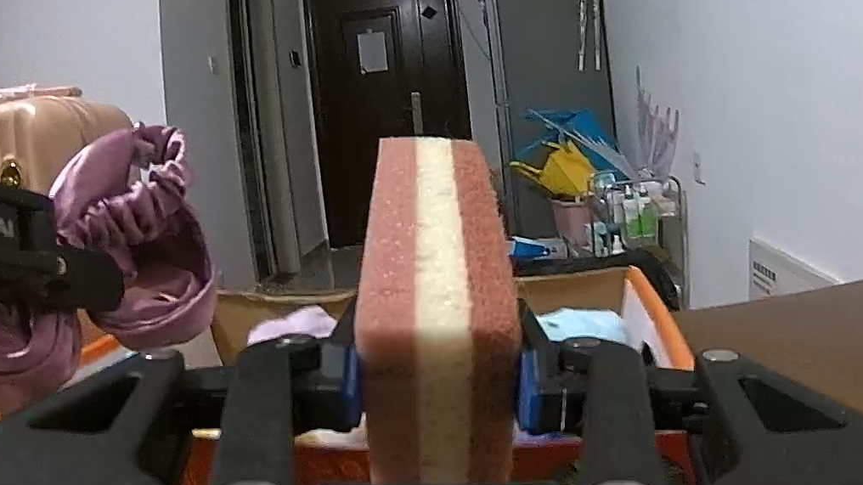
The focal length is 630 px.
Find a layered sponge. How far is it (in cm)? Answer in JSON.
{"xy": [432, 297], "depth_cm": 11.2}
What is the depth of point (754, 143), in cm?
130.7
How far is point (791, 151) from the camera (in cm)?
111.6
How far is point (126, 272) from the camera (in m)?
0.199
